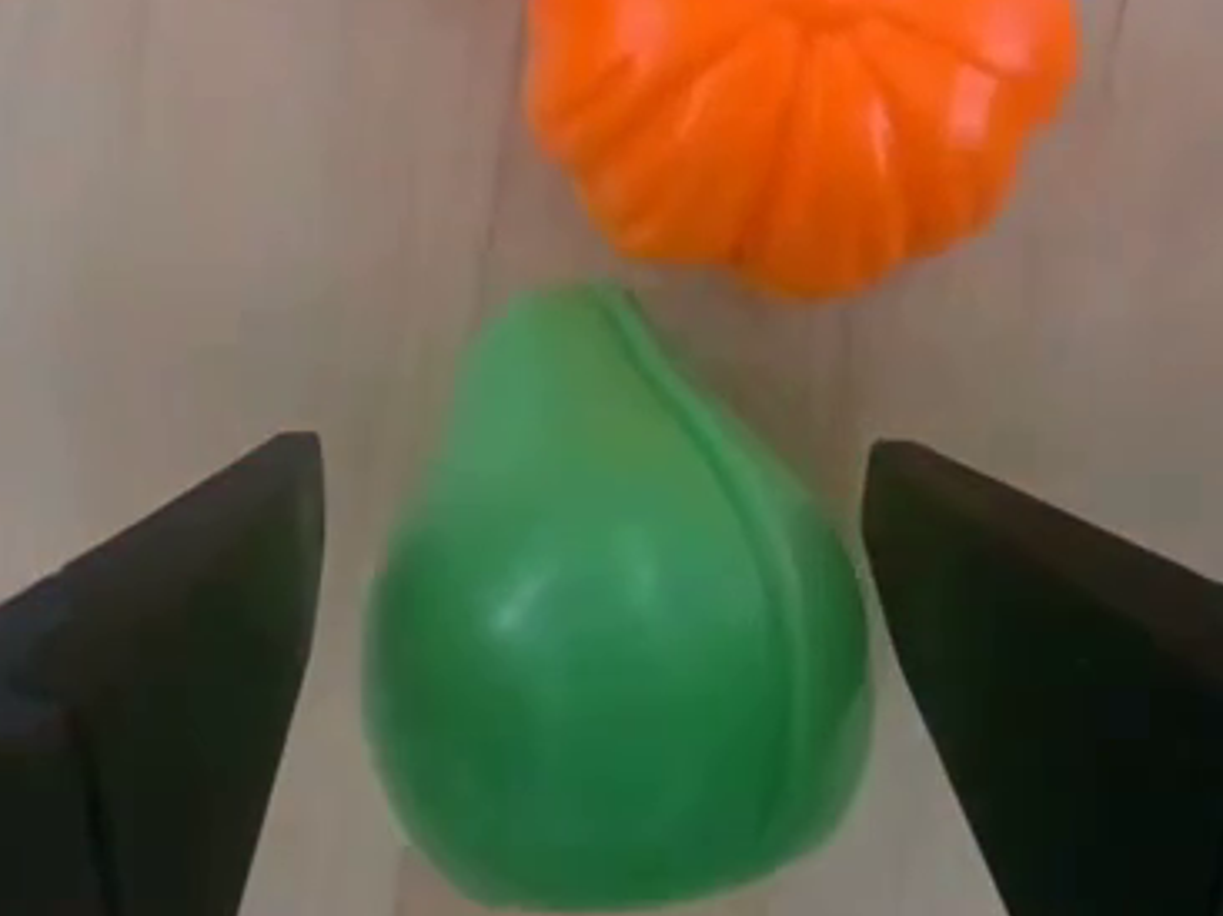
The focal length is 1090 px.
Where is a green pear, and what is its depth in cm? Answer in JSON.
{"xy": [609, 606], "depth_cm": 9.1}
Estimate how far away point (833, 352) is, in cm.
12.9
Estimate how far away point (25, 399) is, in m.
0.144
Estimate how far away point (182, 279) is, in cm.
14.0
